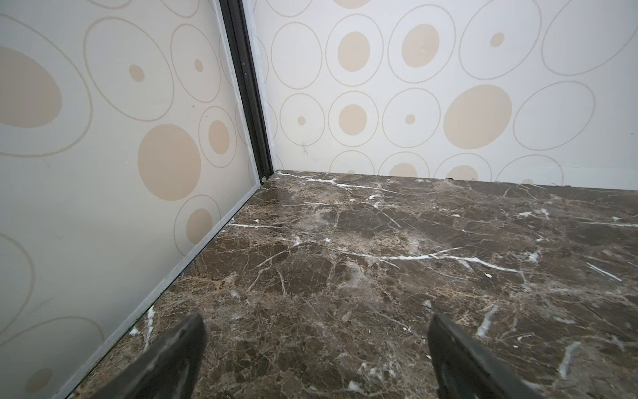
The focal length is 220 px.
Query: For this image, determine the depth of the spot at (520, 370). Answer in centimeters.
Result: 17.6 centimeters
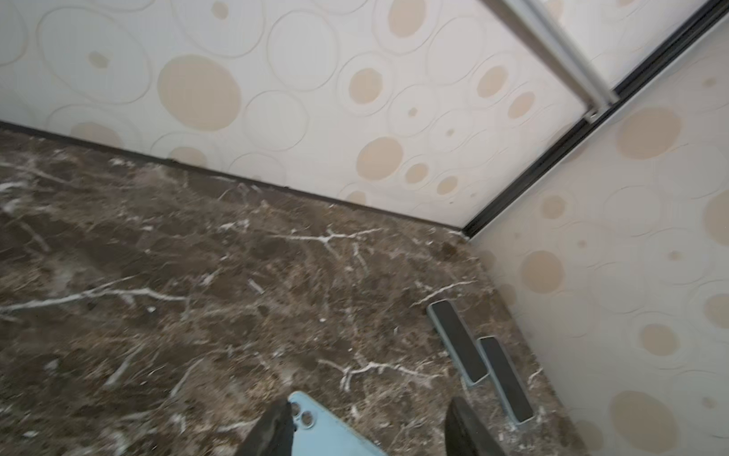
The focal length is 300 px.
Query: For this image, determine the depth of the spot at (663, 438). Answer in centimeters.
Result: 55.5 centimeters
